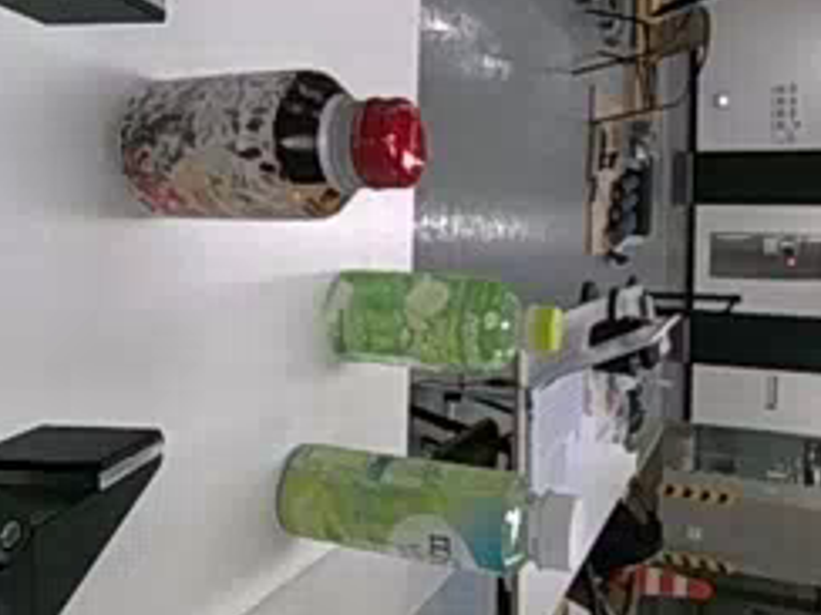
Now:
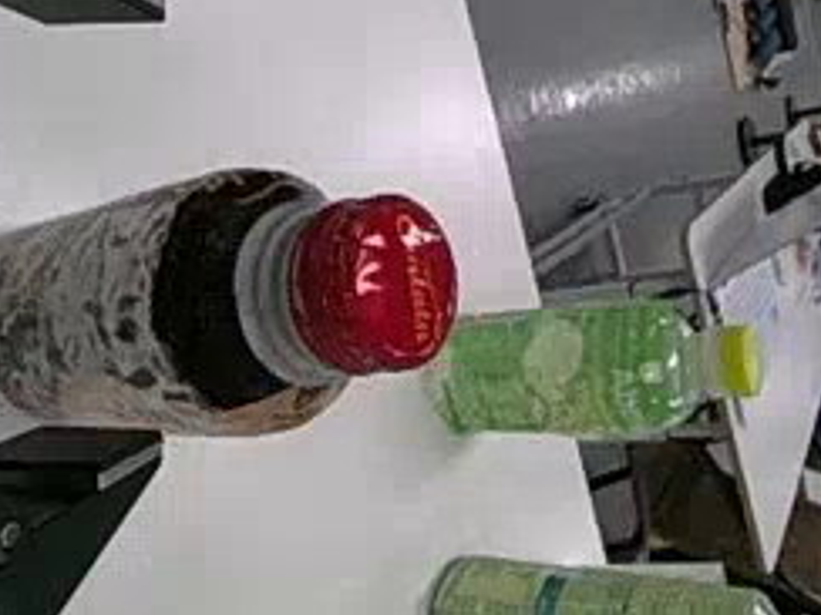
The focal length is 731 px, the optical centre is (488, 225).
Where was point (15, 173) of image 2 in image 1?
[156, 47]
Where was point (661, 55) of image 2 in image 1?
[535, 207]
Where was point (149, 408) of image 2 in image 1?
[244, 175]
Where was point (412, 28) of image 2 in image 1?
[381, 70]
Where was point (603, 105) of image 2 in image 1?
[472, 231]
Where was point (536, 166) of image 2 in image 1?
hidden
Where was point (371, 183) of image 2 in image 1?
hidden
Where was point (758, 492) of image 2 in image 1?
[527, 587]
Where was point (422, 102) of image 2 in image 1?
hidden
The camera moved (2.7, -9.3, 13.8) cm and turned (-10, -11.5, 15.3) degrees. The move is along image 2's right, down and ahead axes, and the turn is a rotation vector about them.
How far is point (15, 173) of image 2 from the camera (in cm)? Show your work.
In image 1: (156, 47)
Lens distortion: small
Corrected for the turn = (156, 47) rotated by (10, 11.5, -15.3) degrees = (258, -1)
Disparity in x = 258 - 15 = 243 px
Pixels from centre = 258 - 488 = -230 px
Depth = (focal length × move right - pixels from centre × move ahead) / disparity = (731 × 2.7 - (-230) × 13.8) / 243 = (1973.7 - (-3174)) / 243 = 5147.7 / 243 = 21.2 cm
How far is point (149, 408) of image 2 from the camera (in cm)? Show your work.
In image 1: (244, 175)
Lens distortion: small
Corrected for the turn = (244, 175) rotated by (10, 11.5, -15.3) degrees = (373, 97)
Disparity in y = 97 - 408 = -311 px
Pixels from centre = 97 - 225 = -128 px
Depth = (focal length × move down - pixels from centre × move ahead) / disparity = (731 × (-9.3) - (-128) × 13.8) / (-311) = (-6798.3 - (-1766.4)) / (-311) = -5031.9 / (-311) = 16.2 cm
